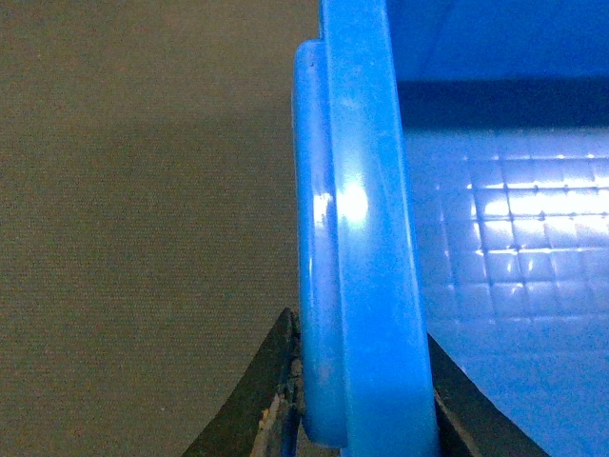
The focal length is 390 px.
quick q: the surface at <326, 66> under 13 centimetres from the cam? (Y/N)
Y

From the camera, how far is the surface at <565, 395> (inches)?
9 inches

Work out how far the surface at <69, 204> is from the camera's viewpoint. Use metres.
0.26 metres

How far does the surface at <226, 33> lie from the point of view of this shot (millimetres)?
313 millimetres

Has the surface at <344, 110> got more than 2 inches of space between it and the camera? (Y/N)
Y

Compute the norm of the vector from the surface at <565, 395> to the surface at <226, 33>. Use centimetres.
35 centimetres

